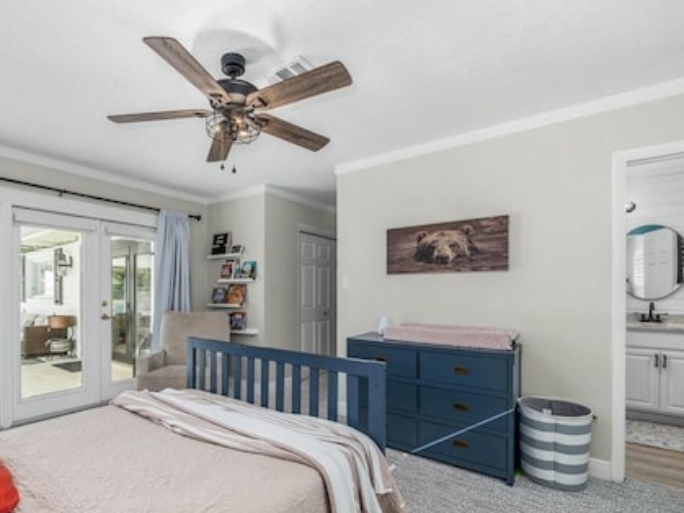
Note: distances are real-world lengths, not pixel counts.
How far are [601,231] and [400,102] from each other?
155 centimetres

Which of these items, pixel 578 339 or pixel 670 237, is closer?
pixel 578 339

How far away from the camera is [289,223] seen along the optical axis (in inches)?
191

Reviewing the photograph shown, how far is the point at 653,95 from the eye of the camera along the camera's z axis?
2806mm

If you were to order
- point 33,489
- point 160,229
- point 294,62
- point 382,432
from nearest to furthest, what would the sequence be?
1. point 33,489
2. point 382,432
3. point 294,62
4. point 160,229

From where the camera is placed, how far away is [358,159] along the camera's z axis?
12.5 ft

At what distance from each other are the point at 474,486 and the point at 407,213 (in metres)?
2.13

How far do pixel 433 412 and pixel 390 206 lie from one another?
1.78 metres

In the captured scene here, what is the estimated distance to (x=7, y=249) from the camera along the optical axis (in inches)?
117

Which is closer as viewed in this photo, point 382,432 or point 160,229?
point 382,432

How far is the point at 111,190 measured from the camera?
12.6ft

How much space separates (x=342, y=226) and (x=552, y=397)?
2.18 m

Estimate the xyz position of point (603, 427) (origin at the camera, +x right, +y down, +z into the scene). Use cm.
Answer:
(166, 113, 276)

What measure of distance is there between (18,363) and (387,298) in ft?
11.0

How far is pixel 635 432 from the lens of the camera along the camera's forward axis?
355cm

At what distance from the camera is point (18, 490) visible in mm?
1041

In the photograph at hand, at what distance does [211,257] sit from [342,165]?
6.49ft

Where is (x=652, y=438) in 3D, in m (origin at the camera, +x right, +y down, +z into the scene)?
(2.40, 1.47, 3.41)

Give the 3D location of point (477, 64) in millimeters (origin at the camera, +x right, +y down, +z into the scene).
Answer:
(703, -1033, 2401)

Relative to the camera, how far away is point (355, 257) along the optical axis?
3.80m

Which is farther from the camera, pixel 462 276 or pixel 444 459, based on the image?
pixel 462 276

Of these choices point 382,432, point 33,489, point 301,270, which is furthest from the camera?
point 301,270

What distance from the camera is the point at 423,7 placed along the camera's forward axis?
1902 mm
